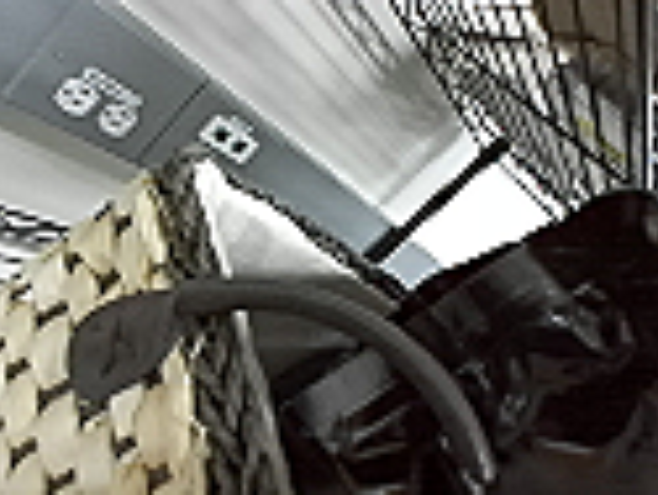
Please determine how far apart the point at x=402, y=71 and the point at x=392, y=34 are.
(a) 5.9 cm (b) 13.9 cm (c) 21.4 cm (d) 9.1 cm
a
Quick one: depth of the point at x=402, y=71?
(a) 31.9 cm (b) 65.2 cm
b
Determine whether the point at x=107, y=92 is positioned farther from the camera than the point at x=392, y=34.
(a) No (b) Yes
a
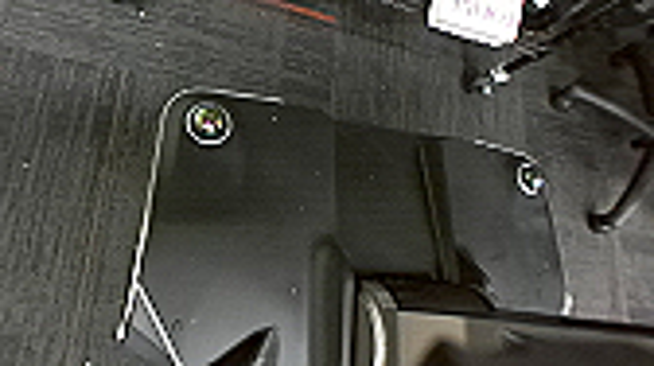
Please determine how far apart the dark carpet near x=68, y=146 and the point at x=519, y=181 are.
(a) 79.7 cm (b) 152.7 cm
a
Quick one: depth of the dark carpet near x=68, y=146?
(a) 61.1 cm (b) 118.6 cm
a
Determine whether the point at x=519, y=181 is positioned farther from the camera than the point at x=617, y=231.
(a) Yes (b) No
b
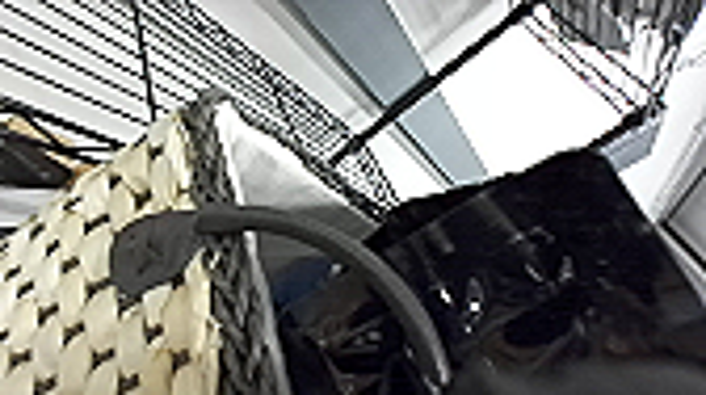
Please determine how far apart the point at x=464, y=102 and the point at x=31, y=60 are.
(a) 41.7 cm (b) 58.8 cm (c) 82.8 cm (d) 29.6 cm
c
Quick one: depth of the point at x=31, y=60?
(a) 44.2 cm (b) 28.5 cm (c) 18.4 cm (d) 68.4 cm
a
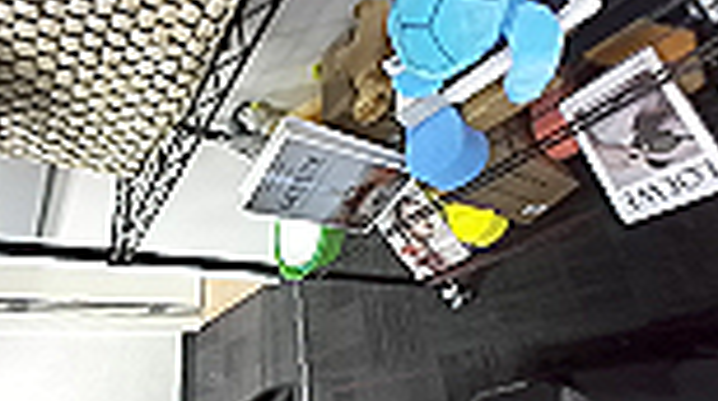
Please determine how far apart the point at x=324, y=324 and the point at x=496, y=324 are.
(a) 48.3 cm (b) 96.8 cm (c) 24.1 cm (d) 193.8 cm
b
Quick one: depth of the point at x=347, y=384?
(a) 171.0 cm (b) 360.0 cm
a
